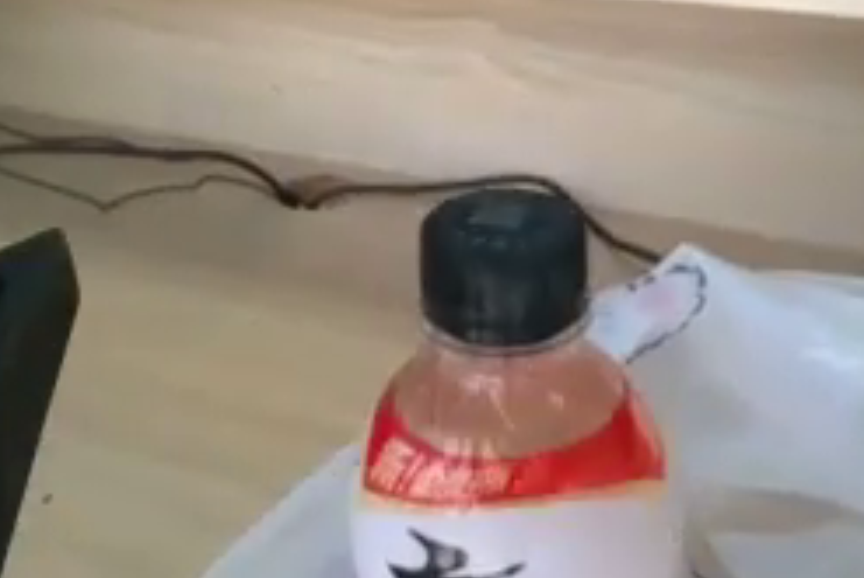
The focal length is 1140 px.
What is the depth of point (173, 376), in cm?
50.1
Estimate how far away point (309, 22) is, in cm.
63.5
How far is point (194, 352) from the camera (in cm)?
51.5
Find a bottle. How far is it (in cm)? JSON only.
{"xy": [519, 527], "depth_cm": 17.1}
